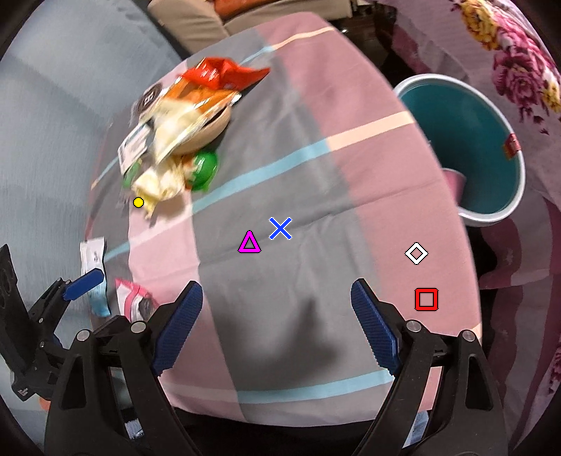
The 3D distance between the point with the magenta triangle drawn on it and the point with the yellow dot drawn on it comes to 20 centimeters.
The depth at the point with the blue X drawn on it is 18 centimeters.
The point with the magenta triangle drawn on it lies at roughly 19 centimeters from the camera.
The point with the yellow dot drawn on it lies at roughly 27 centimeters from the camera.
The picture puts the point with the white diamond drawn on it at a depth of 14 centimeters.
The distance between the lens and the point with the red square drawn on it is 13 centimeters.
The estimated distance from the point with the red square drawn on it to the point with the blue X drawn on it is 14 centimeters.
